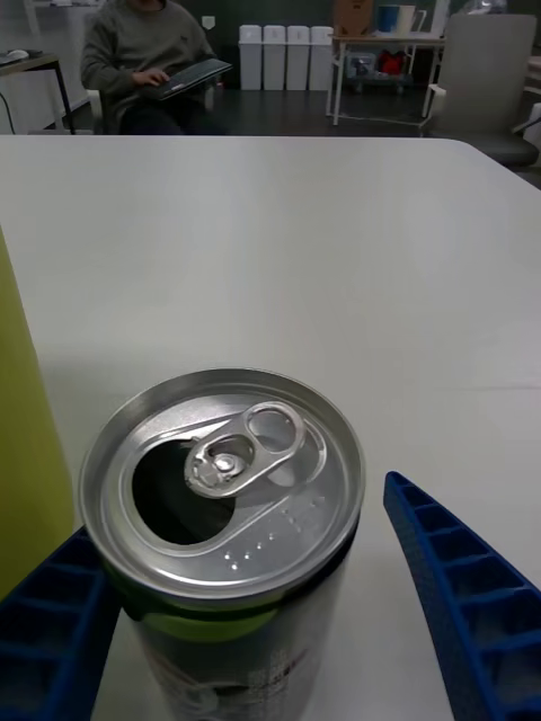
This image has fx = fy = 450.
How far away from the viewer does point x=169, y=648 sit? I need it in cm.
approx. 8 centimeters

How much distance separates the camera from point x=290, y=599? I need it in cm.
approx. 7 centimeters

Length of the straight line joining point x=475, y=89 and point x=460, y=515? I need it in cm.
approx. 247 centimeters

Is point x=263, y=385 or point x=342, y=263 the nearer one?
point x=263, y=385

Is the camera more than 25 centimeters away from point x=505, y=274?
yes

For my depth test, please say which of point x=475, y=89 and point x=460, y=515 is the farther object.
point x=475, y=89

